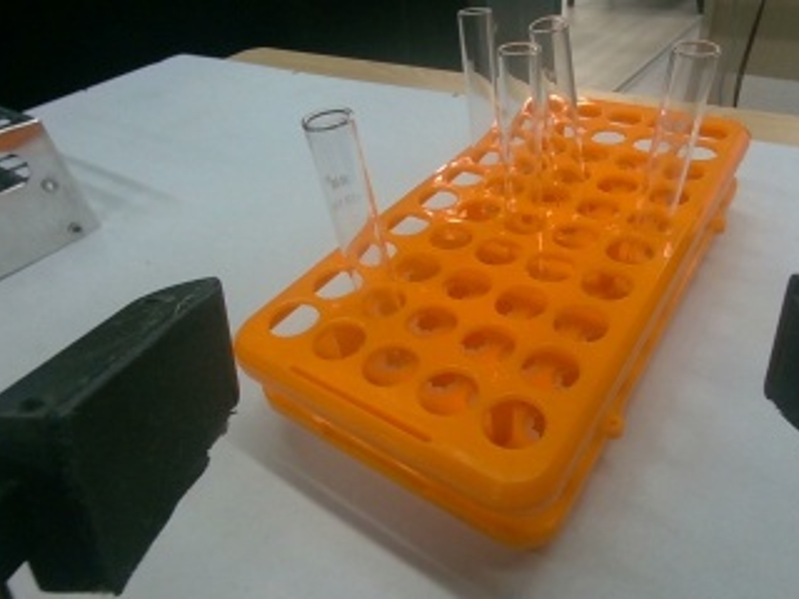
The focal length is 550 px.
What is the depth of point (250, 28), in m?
0.929
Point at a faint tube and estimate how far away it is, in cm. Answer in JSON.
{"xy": [695, 53], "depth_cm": 17.4}
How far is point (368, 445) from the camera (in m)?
0.175
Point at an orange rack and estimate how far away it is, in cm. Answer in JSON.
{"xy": [468, 388], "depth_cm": 16.7}
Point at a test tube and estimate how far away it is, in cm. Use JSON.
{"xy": [518, 83], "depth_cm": 19.5}
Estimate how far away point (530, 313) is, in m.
0.193
